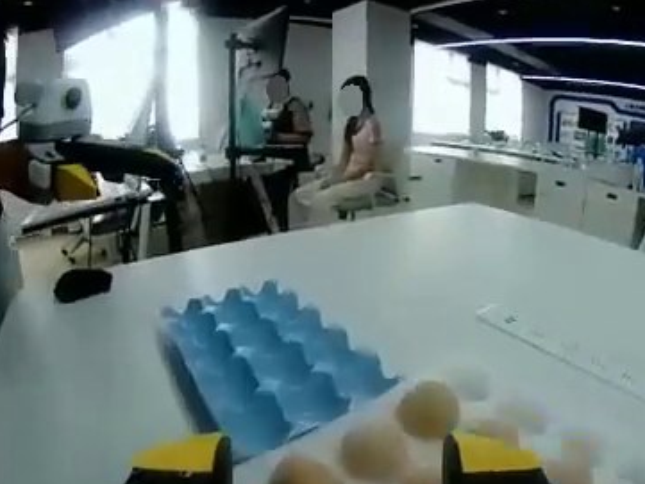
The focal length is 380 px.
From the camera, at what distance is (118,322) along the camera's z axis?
41.0cm

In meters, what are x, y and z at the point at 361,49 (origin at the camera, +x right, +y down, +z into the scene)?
(0.445, -2.298, 4.025)

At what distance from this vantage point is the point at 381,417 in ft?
0.747

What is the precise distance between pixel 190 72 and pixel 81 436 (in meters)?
4.631

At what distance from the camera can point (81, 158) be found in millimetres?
326

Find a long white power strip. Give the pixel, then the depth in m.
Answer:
(579, 354), 0.324 m

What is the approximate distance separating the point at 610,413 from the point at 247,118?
1864mm

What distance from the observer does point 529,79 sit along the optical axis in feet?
19.594

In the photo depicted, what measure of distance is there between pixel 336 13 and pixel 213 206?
3488 millimetres

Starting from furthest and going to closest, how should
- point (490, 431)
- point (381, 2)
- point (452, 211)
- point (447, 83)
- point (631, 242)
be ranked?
point (447, 83) → point (381, 2) → point (631, 242) → point (452, 211) → point (490, 431)

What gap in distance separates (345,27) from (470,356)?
4.724 meters

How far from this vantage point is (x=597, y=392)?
0.263 m

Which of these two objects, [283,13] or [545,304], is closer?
[545,304]

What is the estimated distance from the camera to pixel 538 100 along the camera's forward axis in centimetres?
612.5

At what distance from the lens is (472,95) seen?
5898 mm

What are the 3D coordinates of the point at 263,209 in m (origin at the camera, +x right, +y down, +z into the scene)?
(-0.362, -0.199, 2.286)

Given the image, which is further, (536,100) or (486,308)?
(536,100)

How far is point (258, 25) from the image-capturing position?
168.5 cm
